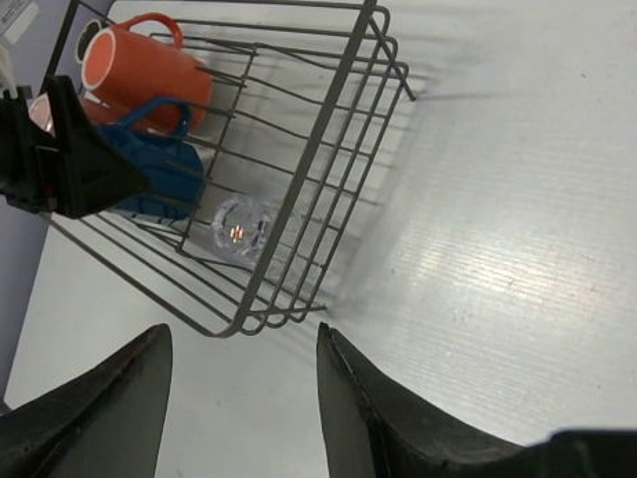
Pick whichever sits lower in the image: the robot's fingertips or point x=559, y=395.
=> Point x=559, y=395.
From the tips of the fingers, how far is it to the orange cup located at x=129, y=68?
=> Around 39.7 centimeters.
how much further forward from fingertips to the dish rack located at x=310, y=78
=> Around 36.5 centimeters.
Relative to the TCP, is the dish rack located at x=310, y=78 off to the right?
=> Yes.
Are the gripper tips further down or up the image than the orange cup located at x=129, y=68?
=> Down.
